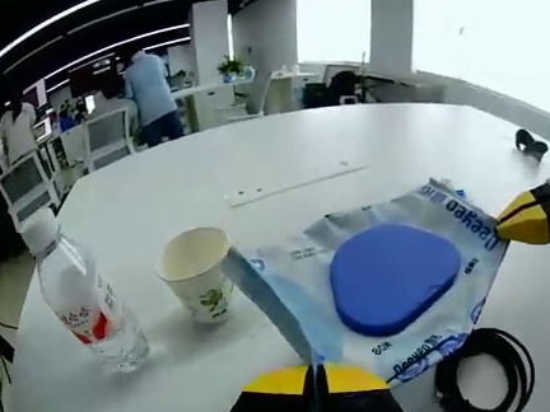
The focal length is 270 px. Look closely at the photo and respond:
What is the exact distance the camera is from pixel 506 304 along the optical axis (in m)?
0.218

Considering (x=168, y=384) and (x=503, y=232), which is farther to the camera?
(x=168, y=384)

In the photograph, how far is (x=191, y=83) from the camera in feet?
16.860

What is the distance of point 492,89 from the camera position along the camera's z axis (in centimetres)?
163.3

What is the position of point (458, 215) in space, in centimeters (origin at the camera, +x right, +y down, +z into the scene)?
(15.6, 0.2, 19.2)

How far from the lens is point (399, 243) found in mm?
179

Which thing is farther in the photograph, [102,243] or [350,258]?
[102,243]

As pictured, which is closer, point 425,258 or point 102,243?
point 425,258

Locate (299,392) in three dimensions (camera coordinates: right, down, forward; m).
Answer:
(0.007, 0.064, 0.078)

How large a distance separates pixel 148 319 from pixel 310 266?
22.1 cm

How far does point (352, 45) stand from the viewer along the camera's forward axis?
9.999 ft

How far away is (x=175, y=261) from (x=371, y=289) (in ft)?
0.604

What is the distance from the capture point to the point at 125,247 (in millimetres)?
397

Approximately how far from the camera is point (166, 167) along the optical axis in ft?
2.232

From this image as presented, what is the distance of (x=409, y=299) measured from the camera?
5.47 inches

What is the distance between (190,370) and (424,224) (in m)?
0.252

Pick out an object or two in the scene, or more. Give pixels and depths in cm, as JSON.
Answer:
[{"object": "white round tabletop", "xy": [293, 153], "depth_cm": 64.7}]

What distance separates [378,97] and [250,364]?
2.891 metres
